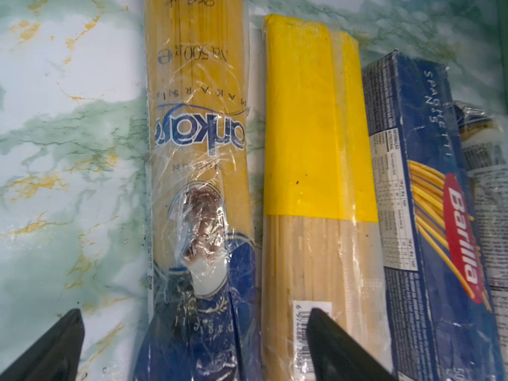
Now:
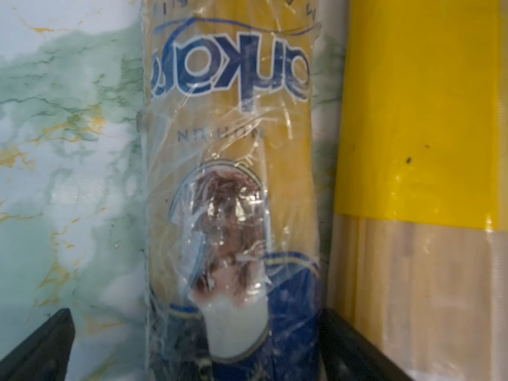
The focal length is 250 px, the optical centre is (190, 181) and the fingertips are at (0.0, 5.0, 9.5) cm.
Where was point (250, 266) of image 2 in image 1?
[216, 240]
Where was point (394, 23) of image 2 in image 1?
[287, 109]
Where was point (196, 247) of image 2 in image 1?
[185, 231]
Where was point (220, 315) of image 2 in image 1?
[200, 270]
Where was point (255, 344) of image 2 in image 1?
[220, 285]
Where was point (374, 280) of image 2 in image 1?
[284, 250]
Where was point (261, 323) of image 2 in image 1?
[223, 273]
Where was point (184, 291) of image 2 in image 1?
[178, 258]
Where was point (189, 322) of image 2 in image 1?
[182, 276]
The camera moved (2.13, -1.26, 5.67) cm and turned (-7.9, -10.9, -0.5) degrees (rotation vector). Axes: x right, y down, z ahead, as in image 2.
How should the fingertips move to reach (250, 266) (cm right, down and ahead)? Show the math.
In image 1: (216, 240)
Lens distortion: small
Without the rotation = (216, 240) rotated by (7.9, 10.9, 0.5) degrees = (264, 206)
Disparity in y = 206 - 266 = -60 px
Pixels from centre = 206 - 181 = 25 px
Depth = (focal length · move down - pixels from centre · move ahead) / disparity = (250 · (-1.26) - 25 · 5.67) / (-60) = (-315 - 141.75) / (-60) = -456.75 / (-60) = 7.6 cm
Right of the camera ≈ 1.8 cm
Down from the camera ≈ 2.4 cm
Offset = (right, down, depth) - fingertips = (1.8, 2.4, 7.6) - (0.0, 5.0, 9.5) = (1.8, -2.6, -1.9) cm
Between the fingers? no
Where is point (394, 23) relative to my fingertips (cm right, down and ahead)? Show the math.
In image 1: (287, 109)
Lens distortion: small
Without the rotation = (287, 109) rotated by (7.9, 10.9, 0.5) degrees = (355, 61)
Disparity in x = 355 - 394 = -39 px
Pixels from centre = 355 - 190 = 165 px
Depth = (focal length · move right - pixels from centre · move ahead) / disparity = (250 · 2.13 - 165 · 5.67) / (-39) = (532.5 - 935.55) / (-39) = -403.05 / (-39) = 10.3 cm
Right of the camera ≈ 8.4 cm
Down from the camera ≈ -6.0 cm
Offset = (right, down, depth) - fingertips = (8.4, -6.0, 10.3) - (0.0, 5.0, 9.5) = (8.4, -11.0, 0.8) cm
Between the fingers? no
